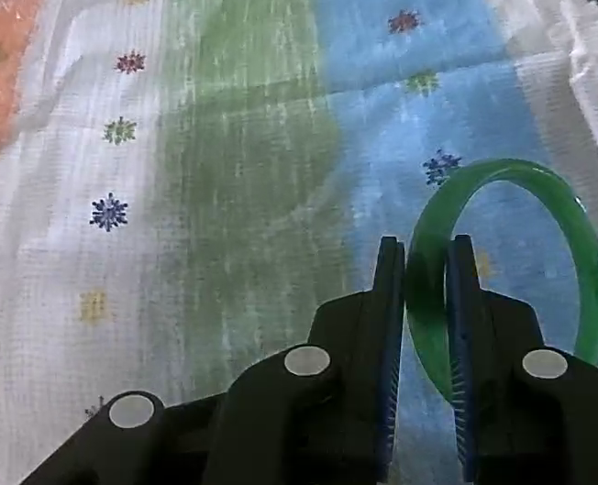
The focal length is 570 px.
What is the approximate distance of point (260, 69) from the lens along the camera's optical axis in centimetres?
34.1

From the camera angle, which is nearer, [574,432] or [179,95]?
[574,432]

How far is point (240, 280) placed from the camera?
0.28m

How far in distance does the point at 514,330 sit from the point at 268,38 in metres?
0.30

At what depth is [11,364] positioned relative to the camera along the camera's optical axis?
26.9 cm

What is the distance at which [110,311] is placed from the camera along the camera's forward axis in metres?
0.28

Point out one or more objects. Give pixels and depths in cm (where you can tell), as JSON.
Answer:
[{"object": "striped cloth", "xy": [249, 83], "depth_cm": 33.7}, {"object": "green bangle", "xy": [582, 248]}]

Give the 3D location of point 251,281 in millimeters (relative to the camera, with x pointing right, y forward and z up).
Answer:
(-24, 281, -19)

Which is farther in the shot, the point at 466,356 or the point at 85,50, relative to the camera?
the point at 85,50

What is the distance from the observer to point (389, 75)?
0.33 meters

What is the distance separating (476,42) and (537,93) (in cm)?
5.5

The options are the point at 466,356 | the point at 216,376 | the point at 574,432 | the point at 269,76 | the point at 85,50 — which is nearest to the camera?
the point at 574,432

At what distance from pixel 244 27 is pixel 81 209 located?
16.2 centimetres

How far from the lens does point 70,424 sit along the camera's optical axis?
25.3cm

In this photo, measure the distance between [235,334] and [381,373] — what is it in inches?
7.45

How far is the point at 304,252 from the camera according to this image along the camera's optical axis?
0.29m

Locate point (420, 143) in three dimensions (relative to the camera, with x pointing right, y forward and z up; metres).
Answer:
(0.067, 0.304, 0.055)

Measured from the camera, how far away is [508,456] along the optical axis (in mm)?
69
